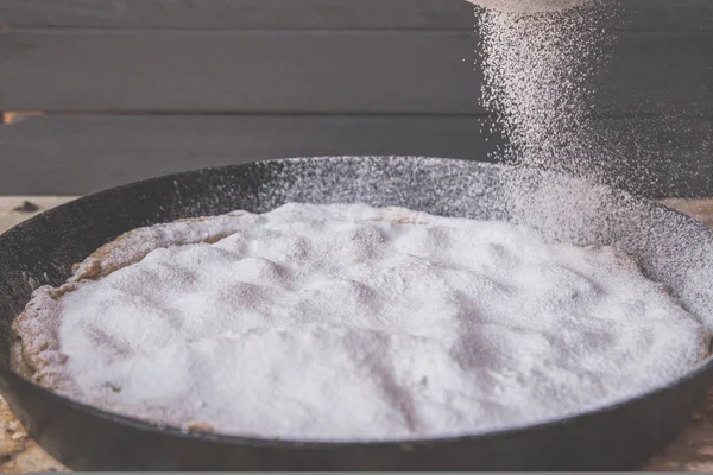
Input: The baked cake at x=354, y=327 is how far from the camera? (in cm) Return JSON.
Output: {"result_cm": 40.3}
